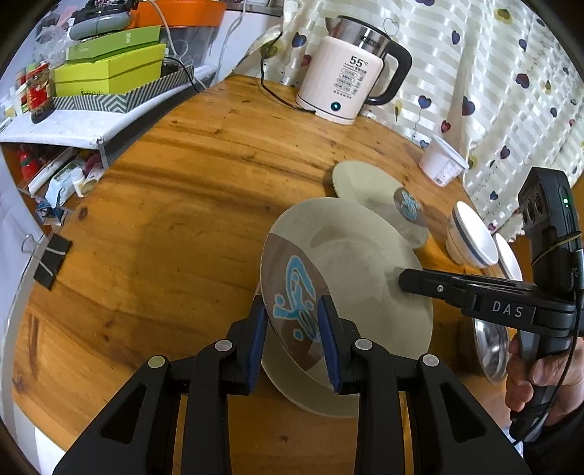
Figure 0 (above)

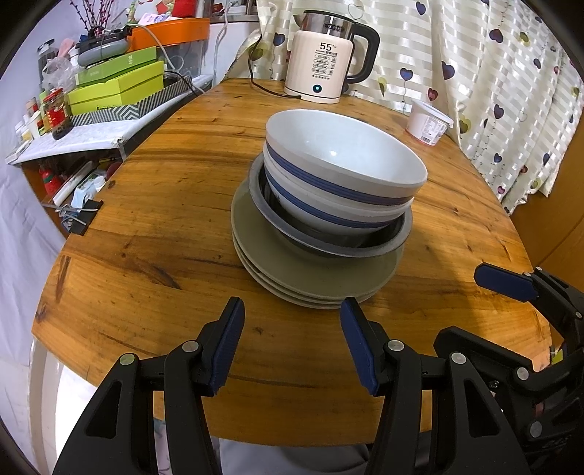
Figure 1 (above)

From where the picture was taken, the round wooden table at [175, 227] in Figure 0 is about 17.4 cm away.
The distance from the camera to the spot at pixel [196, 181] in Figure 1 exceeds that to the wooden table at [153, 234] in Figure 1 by 4.8 cm.
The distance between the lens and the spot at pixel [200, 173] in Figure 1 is 24.0 cm.
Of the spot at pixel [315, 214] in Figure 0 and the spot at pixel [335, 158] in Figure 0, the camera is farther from the spot at pixel [335, 158] in Figure 0.
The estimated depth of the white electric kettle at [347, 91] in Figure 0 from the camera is 35.8 cm.
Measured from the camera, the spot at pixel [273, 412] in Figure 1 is 12.0 cm away.
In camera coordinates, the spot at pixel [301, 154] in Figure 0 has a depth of 29.3 cm.
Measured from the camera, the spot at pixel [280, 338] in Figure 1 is 15.2 cm away.
